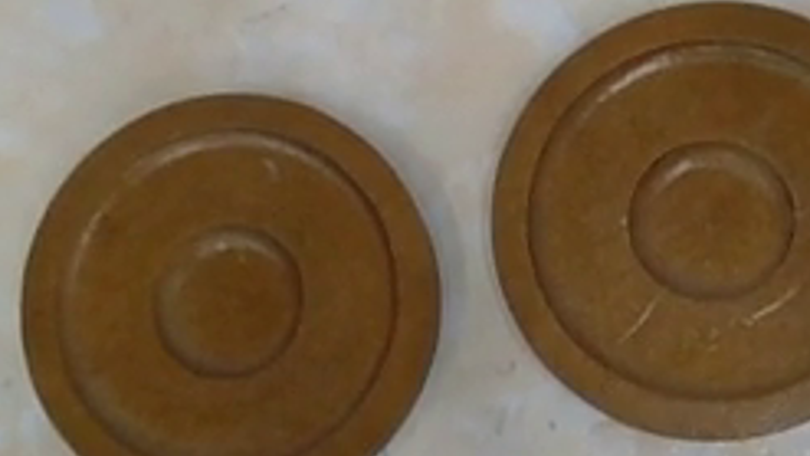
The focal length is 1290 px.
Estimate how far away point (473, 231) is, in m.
0.332
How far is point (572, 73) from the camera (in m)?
0.323
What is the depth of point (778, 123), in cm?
31.7
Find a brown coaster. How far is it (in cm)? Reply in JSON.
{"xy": [716, 191], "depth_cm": 31.9}
